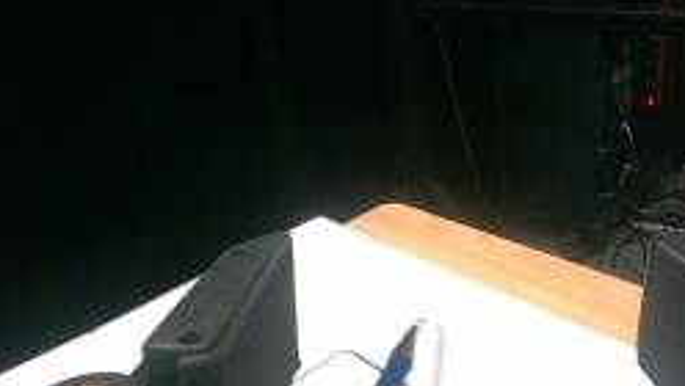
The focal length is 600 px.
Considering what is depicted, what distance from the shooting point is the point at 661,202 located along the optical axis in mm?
1917

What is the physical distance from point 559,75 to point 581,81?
0.190 ft

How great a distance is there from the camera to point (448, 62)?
149.0 cm

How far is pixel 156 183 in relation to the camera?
3.638 feet

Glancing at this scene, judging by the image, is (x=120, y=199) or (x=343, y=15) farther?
(x=343, y=15)

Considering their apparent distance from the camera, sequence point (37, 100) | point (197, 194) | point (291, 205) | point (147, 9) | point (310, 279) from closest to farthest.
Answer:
point (310, 279), point (37, 100), point (147, 9), point (197, 194), point (291, 205)

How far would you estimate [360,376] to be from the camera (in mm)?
286

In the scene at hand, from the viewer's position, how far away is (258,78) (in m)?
1.240

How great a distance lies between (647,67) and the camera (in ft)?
6.237

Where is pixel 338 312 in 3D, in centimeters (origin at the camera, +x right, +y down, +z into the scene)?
(-0.2, 10.0, 49.7)

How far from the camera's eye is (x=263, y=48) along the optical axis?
4.067 feet

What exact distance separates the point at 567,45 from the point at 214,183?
0.937 metres

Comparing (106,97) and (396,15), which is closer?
(106,97)

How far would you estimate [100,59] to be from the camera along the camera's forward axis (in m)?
1.014

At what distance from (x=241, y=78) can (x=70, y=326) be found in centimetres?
54.4

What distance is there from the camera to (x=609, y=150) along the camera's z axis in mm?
1726

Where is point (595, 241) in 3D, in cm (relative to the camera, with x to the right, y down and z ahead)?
(75.1, 14.3, 171.0)

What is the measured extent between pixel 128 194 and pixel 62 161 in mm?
122

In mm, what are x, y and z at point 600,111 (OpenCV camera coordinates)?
(697, -220, 1571)

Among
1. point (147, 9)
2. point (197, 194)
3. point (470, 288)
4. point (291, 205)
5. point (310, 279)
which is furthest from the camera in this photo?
point (291, 205)

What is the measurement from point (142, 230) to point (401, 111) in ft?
2.212

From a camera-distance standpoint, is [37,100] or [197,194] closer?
[37,100]

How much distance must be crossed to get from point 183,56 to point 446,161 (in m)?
0.735
